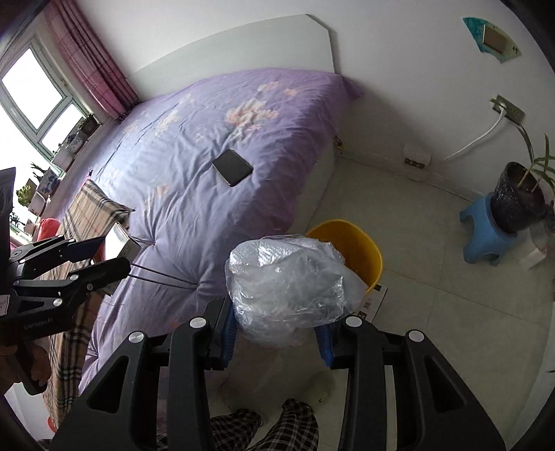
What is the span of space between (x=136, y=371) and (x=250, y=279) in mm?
58

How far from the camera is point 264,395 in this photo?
661 millimetres

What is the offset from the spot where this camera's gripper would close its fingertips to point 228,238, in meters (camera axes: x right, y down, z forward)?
(-0.109, -0.015, 0.333)

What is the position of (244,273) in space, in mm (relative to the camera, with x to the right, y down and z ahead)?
(-14, 19, 89)

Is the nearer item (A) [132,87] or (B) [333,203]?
(B) [333,203]

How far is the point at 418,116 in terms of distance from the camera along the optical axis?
0.645m

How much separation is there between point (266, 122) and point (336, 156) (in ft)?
1.808

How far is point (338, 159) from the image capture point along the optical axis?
1.091 metres

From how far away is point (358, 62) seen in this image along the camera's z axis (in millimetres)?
590

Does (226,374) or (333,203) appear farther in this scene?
(333,203)

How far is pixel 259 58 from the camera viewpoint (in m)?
0.763

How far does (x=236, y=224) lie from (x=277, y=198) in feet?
0.416

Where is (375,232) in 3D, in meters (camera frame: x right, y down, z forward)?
(0.436, 0.017, 0.871)

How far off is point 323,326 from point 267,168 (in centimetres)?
48.2

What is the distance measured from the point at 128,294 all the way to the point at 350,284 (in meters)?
0.615

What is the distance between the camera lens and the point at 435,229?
789 millimetres

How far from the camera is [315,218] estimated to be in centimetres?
97.6

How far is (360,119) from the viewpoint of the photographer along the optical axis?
833 millimetres

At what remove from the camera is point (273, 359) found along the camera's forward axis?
731 millimetres

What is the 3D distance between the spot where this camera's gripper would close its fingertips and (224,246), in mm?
348

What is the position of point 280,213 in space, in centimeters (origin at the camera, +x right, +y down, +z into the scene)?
(1.0, -3.8, 54.4)

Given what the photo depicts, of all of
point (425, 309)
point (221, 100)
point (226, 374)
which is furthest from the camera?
point (221, 100)

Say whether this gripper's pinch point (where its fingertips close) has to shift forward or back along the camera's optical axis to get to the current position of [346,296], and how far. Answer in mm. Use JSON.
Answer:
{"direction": "back", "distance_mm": 51}

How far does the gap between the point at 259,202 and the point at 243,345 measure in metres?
0.624

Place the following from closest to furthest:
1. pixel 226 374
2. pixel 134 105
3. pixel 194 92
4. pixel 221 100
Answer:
pixel 226 374 < pixel 221 100 < pixel 194 92 < pixel 134 105

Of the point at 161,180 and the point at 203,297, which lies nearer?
the point at 203,297

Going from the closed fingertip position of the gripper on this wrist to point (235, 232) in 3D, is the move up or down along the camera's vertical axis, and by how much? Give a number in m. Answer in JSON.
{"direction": "up", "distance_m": 0.027}
